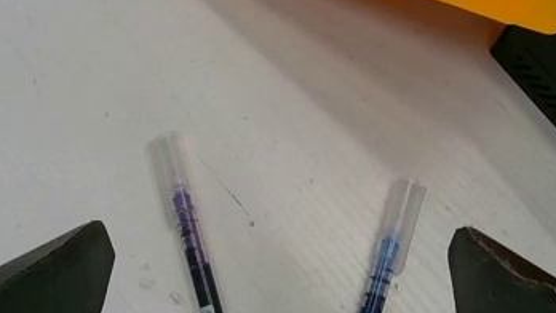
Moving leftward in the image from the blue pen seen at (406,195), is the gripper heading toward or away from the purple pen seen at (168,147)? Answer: toward
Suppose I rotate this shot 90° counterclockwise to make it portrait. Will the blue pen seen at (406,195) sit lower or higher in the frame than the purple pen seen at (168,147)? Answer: higher
